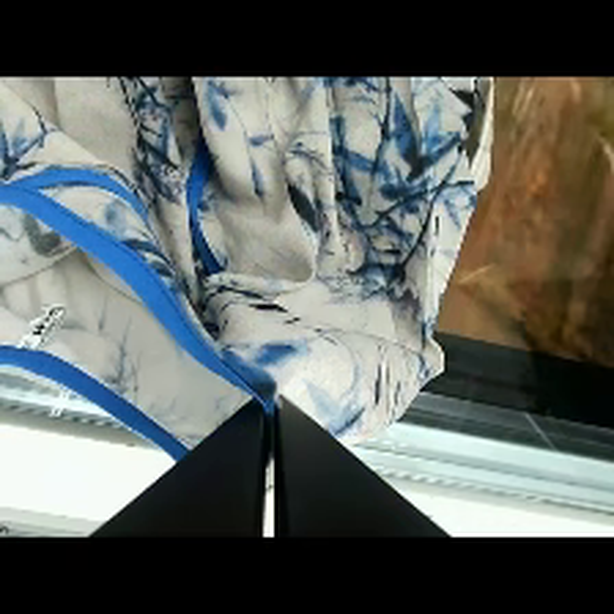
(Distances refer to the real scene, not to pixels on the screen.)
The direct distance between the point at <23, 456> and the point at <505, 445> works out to 39.0 cm.
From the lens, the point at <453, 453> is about 52.9 cm away.
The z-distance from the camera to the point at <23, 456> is 48.1 cm.
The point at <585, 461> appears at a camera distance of 53.8 cm.
